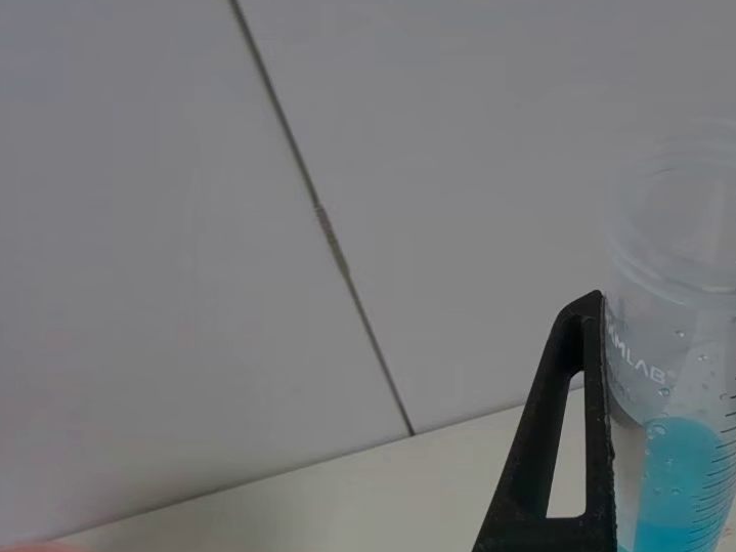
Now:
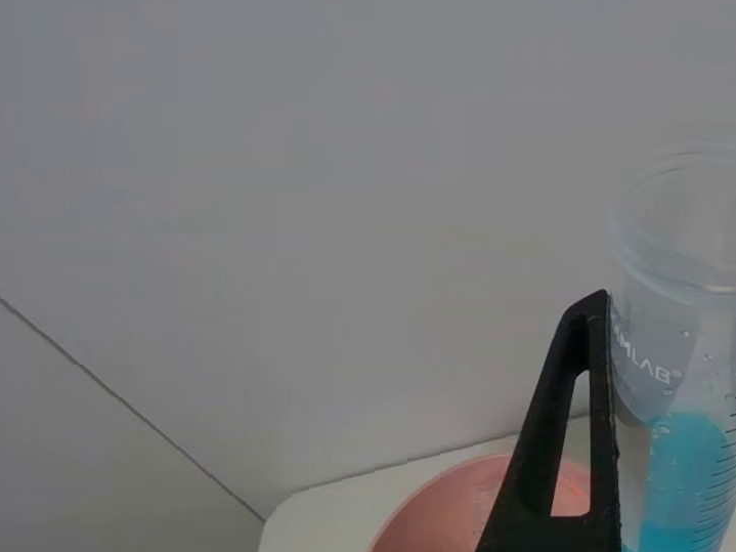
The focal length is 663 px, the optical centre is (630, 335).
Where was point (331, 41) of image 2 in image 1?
out of view
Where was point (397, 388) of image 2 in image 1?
out of view
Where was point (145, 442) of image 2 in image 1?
out of view
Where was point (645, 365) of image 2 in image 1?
moved
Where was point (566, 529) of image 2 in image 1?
on the gripper
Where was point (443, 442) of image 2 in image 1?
[14, 538]
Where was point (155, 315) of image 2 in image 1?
out of view
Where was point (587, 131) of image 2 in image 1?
[59, 222]
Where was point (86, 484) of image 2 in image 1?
out of view
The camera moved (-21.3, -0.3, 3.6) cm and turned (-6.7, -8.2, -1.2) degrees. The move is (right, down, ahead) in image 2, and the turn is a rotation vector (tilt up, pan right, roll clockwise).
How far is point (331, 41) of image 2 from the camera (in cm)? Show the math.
Same point in image 1: out of view, so can't triangulate
Depth ≈ 26.1 cm
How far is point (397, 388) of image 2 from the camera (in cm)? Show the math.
Same point in image 1: out of view, so can't triangulate
Depth ≈ 41.5 cm
